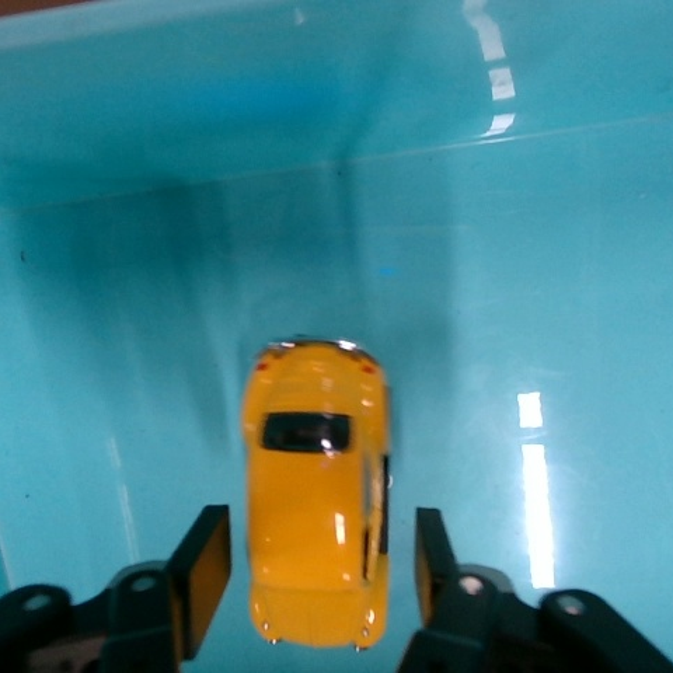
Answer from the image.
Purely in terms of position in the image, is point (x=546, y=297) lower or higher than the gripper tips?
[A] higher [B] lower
[A]
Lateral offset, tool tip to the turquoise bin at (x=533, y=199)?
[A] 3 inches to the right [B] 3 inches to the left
[A]
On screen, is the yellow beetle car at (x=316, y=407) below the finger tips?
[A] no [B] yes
[A]
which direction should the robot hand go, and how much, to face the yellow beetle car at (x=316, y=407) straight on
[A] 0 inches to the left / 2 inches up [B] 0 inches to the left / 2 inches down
[A]
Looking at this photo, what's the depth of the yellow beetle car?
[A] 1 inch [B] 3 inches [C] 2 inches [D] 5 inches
[D]
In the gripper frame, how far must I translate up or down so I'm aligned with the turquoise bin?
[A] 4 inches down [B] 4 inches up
[B]
